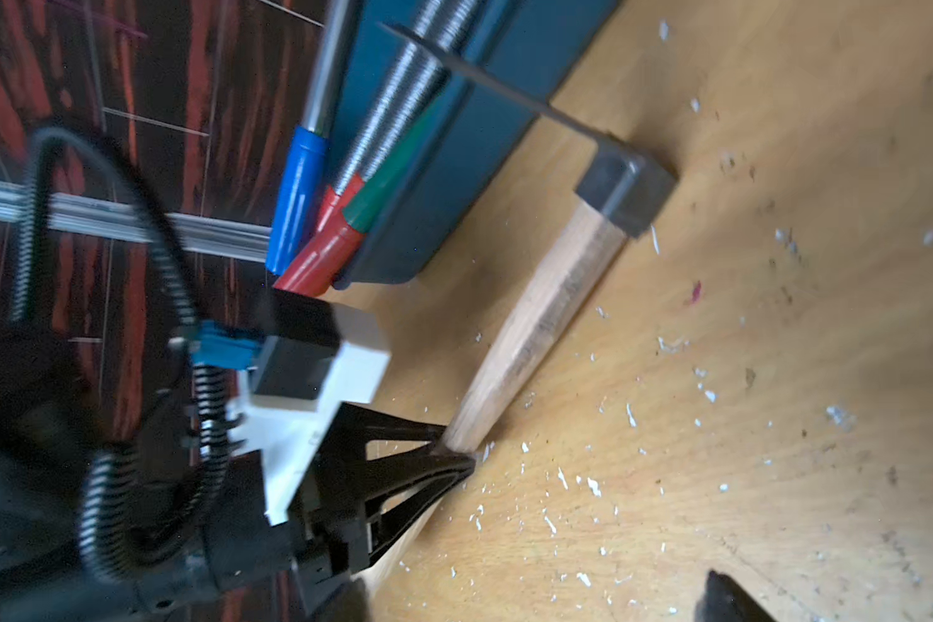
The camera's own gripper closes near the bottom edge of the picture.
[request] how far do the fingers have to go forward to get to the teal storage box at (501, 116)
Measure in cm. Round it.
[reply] Approx. 24 centimetres.
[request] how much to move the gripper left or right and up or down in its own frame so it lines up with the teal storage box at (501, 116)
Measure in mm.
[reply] Move the gripper 17 millimetres left and 97 millimetres up.
